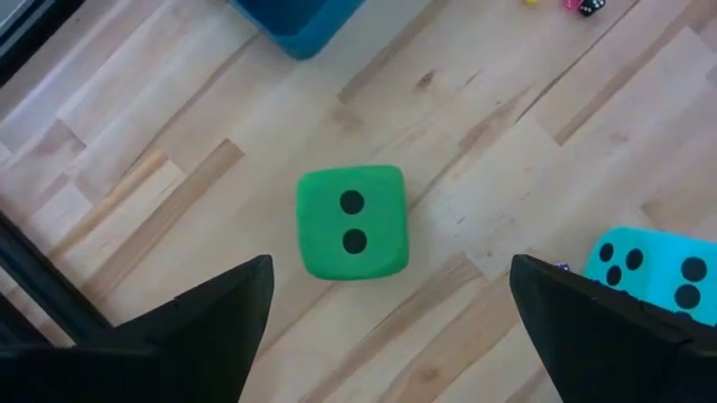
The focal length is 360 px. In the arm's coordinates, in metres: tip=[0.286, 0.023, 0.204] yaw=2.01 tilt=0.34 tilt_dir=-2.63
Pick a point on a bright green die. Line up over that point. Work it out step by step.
Bright green die: at (351, 222)
Spot straight below the gripper: (382, 230)
Offset right in the image ≈ -0.022 m
Offset up in the image ≈ 0.006 m
Image right, in the arm's axes = (cos(yaw), sin(yaw)) = (cos(2.01), sin(2.01)) = (-0.425, 0.905)
Image up, in the arm's axes = (-sin(yaw), cos(yaw)) = (-0.905, -0.425)
Move = offset right × image right + offset up × image up = -0.022 × (-0.425, 0.905) + 0.006 × (-0.905, -0.425) = (0.004, -0.022) m
New position = tip + move = (0.286, 0.023) + (0.004, -0.022) = (0.290, 0.001) m
Distance to move = √(0.004² + (-0.022)²) = 0.022 m
Already lined up (within 0.02 m)? 0.022 ≥ 0.02, so no
